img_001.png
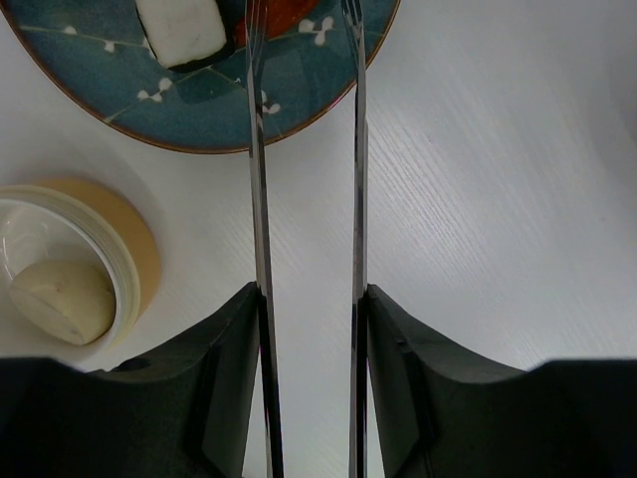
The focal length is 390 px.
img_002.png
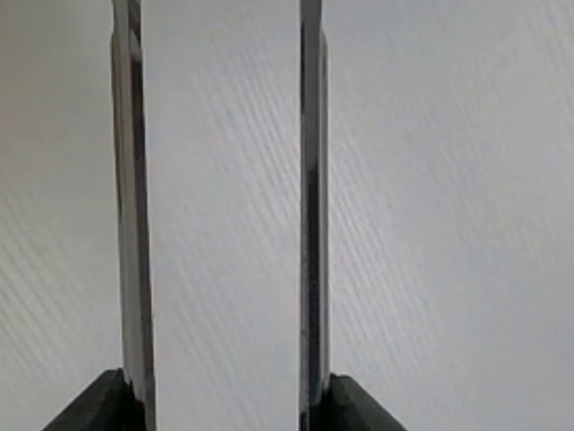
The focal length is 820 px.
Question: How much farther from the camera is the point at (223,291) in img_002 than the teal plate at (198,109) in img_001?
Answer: 11.2 centimeters

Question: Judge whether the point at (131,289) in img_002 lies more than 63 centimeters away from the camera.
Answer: No

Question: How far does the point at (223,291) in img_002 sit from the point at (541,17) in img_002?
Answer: 16.6 centimeters

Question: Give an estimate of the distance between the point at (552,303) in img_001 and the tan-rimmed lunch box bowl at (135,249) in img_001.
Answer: 29.0 centimeters

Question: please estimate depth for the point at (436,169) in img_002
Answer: 34.0 centimeters

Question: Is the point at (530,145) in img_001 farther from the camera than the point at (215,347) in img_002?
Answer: No

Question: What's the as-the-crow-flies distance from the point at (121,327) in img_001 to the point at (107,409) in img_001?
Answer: 21.4 centimeters

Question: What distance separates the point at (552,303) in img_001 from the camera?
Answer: 28.2 centimeters

